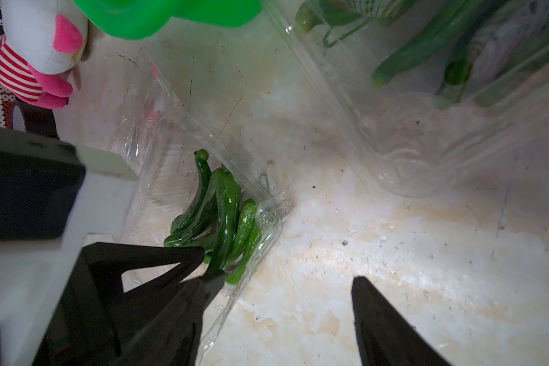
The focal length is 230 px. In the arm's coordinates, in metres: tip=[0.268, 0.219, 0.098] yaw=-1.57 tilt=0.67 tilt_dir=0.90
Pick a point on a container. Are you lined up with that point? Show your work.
Container: pixel (438, 87)
Going straight down, the gripper lands at: (339, 233)
Offset right in the image ≈ 0.058 m
Offset up in the image ≈ 0.093 m
Image right, in the arm's axes = (cos(yaw), sin(yaw)) = (cos(-1.57), sin(-1.57)) = (0.001, -1.000)
Image up, in the arm's axes = (-sin(yaw), cos(yaw)) = (1.000, 0.001)
Move = offset right * image right + offset up * image up = 0.058 * (0.001, -1.000) + 0.093 * (1.000, 0.001) = (0.093, -0.058) m
New position = tip + move = (0.268, 0.219) + (0.093, -0.058) = (0.361, 0.161) m
Length of the move = sqrt(0.093^2 + (-0.058)^2) = 0.110 m
Lined up (within 0.02 m)? 0.110 >= 0.02, so no
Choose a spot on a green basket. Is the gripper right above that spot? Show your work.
Green basket: pixel (136, 16)
Going straight down, the gripper lands at: (339, 233)
Offset right in the image ≈ -0.077 m
Offset up in the image ≈ 0.122 m
Image right, in the arm's axes = (cos(yaw), sin(yaw)) = (cos(-1.57), sin(-1.57)) = (0.001, -1.000)
Image up, in the arm's axes = (-sin(yaw), cos(yaw)) = (1.000, 0.001)
Move = offset right * image right + offset up * image up = -0.077 * (0.001, -1.000) + 0.122 * (1.000, 0.001) = (0.122, 0.077) m
New position = tip + move = (0.268, 0.219) + (0.122, 0.077) = (0.390, 0.296) m
Length of the move = sqrt(0.122^2 + 0.077^2) = 0.144 m
Lined up (within 0.02 m)? 0.144 >= 0.02, so no
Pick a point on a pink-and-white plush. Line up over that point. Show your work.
Pink-and-white plush: pixel (40, 47)
Going straight down, the gripper lands at: (339, 233)
Offset right in the image ≈ -0.365 m
Offset up in the image ≈ 0.180 m
Image right, in the arm's axes = (cos(yaw), sin(yaw)) = (cos(-1.57), sin(-1.57)) = (0.001, -1.000)
Image up, in the arm's axes = (-sin(yaw), cos(yaw)) = (1.000, 0.001)
Move = offset right * image right + offset up * image up = -0.365 * (0.001, -1.000) + 0.180 * (1.000, 0.001) = (0.180, 0.365) m
New position = tip + move = (0.268, 0.219) + (0.180, 0.365) = (0.448, 0.584) m
Length of the move = sqrt(0.180^2 + 0.365^2) = 0.407 m
Already lined up (within 0.02 m)? 0.407 >= 0.02, so no
